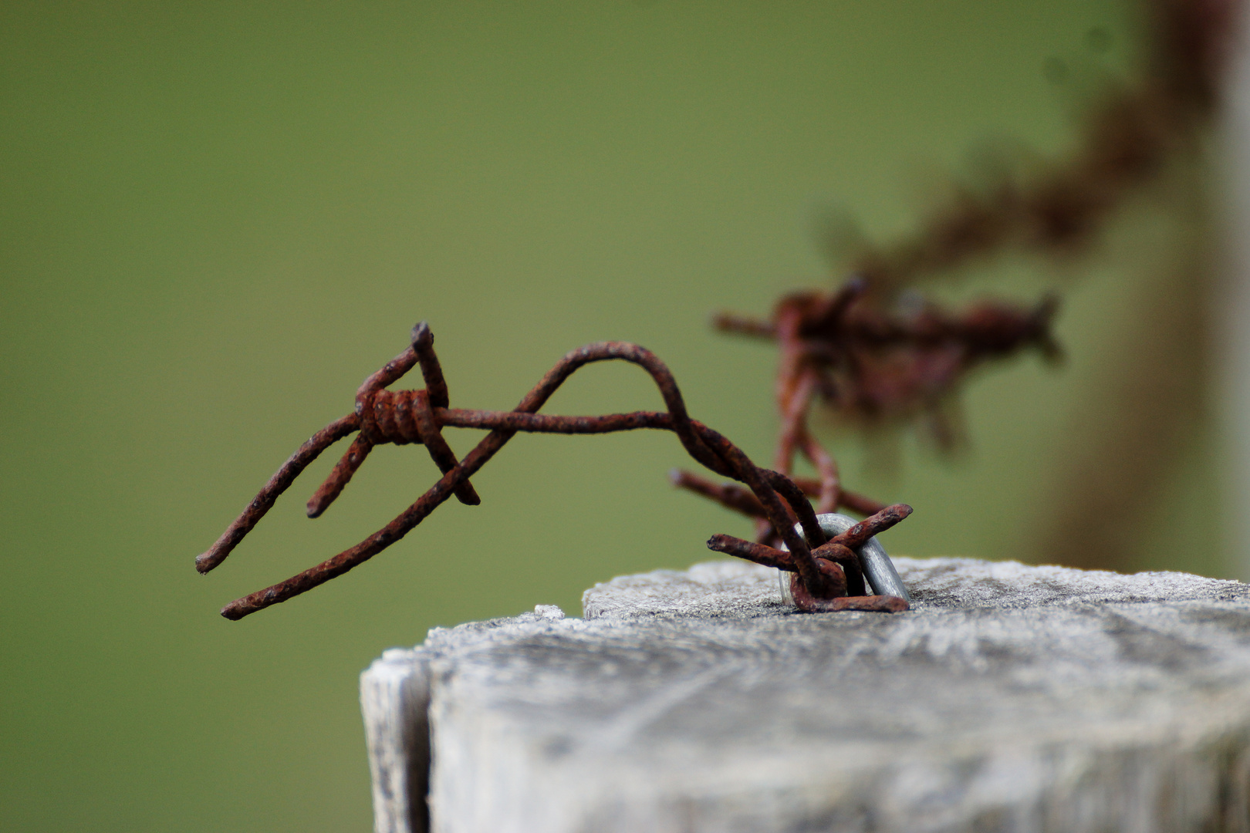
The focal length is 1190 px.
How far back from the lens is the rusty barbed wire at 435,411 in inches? 6.9 inches
